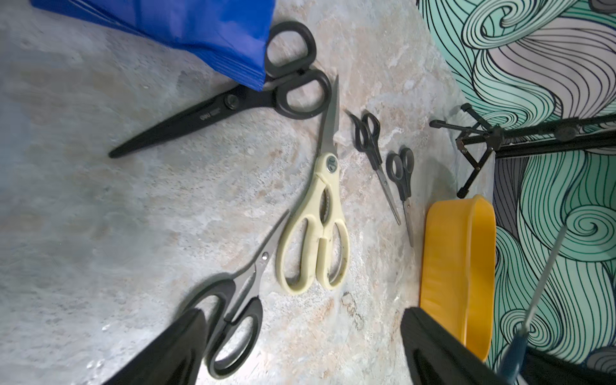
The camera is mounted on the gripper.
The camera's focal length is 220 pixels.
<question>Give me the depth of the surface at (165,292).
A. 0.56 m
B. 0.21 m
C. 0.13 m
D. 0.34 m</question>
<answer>C</answer>
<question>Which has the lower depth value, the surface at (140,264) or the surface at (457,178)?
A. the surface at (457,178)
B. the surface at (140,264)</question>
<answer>B</answer>
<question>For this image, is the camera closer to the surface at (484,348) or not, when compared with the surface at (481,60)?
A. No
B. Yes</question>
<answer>B</answer>
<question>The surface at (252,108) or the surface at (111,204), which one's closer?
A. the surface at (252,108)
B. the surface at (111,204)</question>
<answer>B</answer>
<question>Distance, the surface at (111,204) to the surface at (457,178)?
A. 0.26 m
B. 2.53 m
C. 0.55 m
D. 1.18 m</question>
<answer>C</answer>
